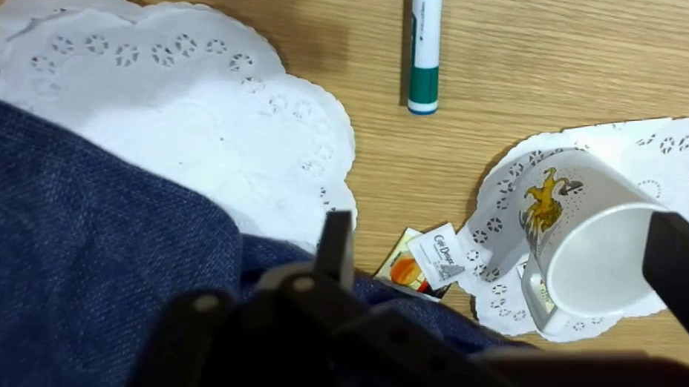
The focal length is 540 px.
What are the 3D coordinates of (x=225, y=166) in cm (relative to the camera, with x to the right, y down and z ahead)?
(-7.8, -1.8, 36.9)

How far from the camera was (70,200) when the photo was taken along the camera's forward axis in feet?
1.178

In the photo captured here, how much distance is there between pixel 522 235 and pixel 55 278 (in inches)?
13.27

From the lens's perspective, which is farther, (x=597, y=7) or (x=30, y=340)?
(x=30, y=340)

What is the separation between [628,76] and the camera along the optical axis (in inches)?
14.36

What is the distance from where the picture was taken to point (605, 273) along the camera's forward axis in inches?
14.56

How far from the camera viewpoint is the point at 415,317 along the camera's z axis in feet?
1.404

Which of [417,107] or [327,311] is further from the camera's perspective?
[417,107]

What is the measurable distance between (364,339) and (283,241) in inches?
12.67

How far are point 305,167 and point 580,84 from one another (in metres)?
0.201

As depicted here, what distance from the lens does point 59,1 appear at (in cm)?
31.3

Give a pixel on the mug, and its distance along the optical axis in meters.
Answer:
[576, 227], 0.317 meters

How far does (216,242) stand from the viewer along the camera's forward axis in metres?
0.372

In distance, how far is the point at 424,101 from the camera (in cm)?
34.5

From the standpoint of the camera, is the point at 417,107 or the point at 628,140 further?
the point at 628,140

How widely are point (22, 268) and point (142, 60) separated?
16.2cm

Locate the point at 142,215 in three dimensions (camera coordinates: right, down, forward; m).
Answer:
(-0.129, 0.014, 0.366)

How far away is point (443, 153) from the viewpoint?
1.275 feet
